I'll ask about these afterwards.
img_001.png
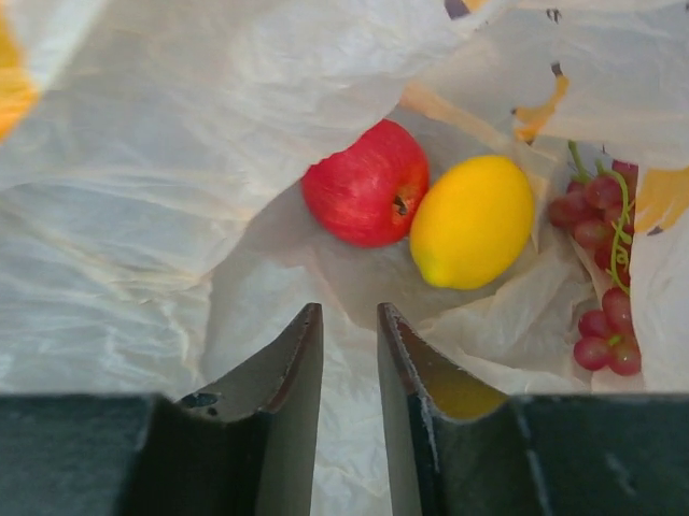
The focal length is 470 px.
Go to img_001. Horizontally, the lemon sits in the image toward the right.
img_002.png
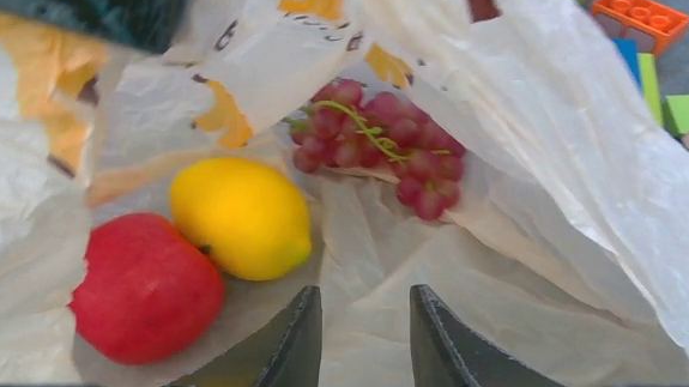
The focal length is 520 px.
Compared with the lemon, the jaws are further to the right in the image.
